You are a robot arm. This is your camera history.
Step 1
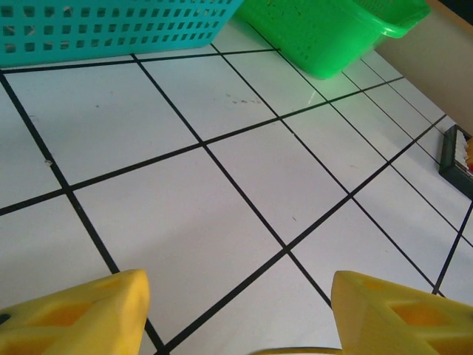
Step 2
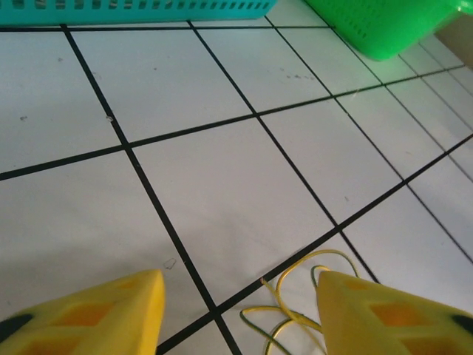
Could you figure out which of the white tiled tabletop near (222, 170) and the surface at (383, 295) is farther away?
The white tiled tabletop near (222, 170).

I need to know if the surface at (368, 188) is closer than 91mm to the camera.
No.

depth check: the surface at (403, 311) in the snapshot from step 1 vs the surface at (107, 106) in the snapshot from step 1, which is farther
The surface at (107, 106) in the snapshot from step 1.

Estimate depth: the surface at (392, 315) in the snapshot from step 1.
65mm.

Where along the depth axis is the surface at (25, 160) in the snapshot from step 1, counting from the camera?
162mm.

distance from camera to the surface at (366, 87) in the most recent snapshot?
311mm.

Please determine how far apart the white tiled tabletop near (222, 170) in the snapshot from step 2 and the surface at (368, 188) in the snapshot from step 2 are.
120mm.

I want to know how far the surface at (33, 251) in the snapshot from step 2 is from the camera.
121mm.

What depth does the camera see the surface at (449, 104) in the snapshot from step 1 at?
559mm.

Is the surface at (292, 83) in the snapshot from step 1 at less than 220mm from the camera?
No.

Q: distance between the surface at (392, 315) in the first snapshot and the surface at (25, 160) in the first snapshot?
186mm.

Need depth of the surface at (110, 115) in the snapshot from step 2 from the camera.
170mm.

